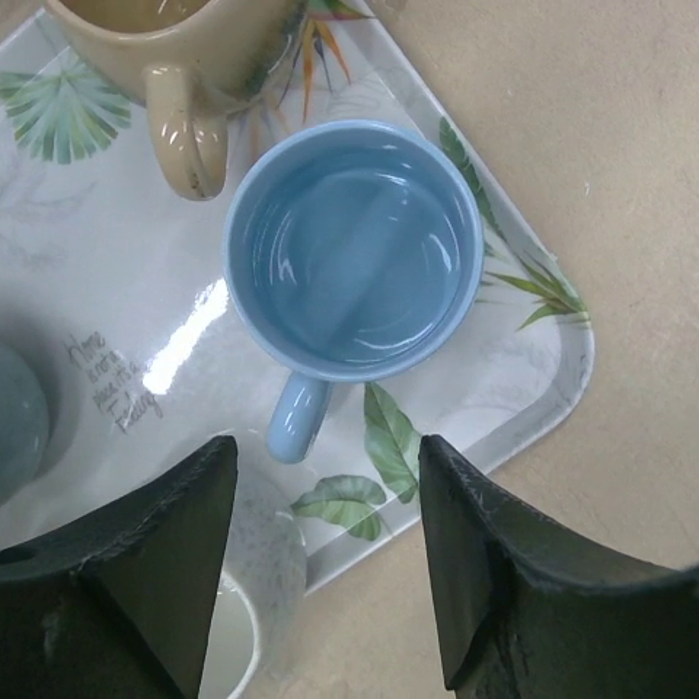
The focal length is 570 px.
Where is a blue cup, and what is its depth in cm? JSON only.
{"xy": [356, 229], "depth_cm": 27.0}
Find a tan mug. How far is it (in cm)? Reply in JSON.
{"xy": [197, 58], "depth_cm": 20.2}
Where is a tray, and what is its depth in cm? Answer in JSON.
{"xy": [35, 224], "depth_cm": 29.3}
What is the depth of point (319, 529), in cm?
29.4
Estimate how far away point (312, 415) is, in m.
0.210
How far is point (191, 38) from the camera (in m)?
0.194
